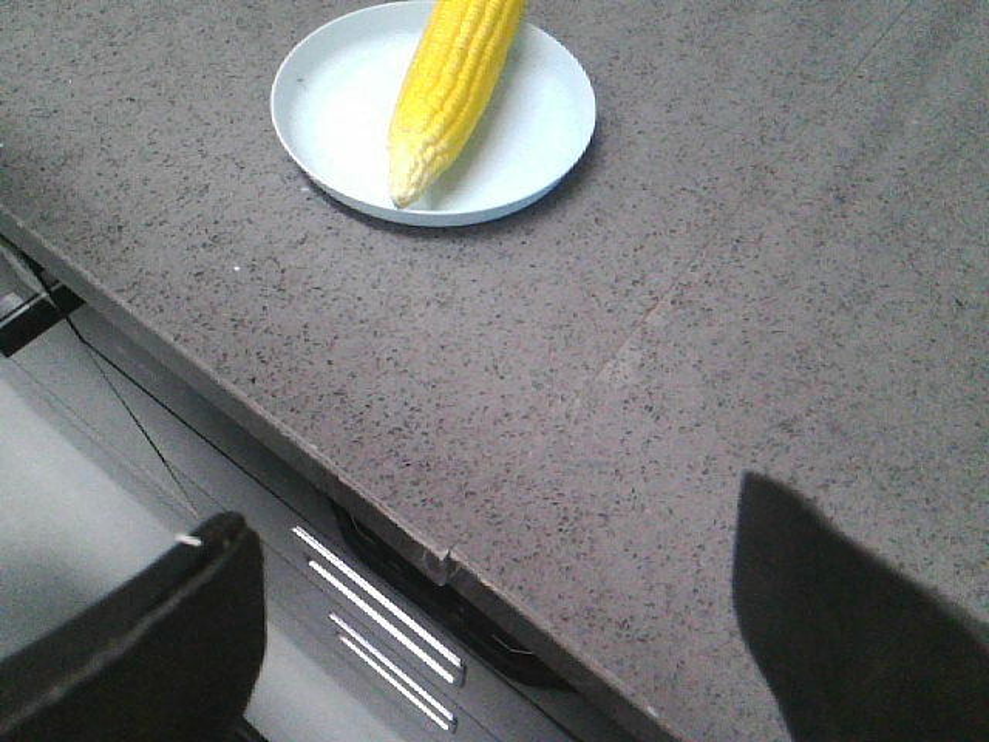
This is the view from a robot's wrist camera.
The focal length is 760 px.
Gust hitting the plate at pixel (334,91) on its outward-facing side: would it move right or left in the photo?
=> right
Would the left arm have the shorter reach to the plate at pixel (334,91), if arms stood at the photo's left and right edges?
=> yes
